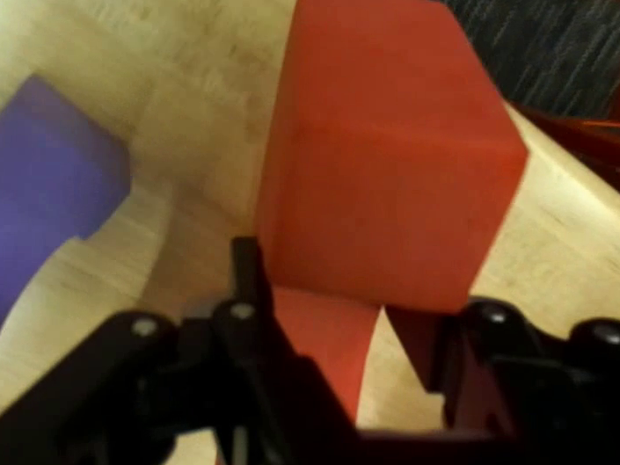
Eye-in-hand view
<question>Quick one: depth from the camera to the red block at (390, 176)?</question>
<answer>11.3 centimetres, roughly.</answer>
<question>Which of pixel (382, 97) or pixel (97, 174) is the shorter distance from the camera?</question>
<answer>Pixel (382, 97) is in front.</answer>
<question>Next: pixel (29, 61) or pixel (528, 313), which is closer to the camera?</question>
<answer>It's pixel (29, 61).</answer>
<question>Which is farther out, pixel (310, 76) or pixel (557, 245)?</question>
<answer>Pixel (557, 245).</answer>
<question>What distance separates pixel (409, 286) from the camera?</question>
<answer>Pixel (409, 286) sits about 12.9 centimetres away.</answer>
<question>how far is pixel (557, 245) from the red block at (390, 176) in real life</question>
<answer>It's about 16.3 centimetres.</answer>
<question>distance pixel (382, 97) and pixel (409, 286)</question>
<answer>My estimate is 3.7 centimetres.</answer>
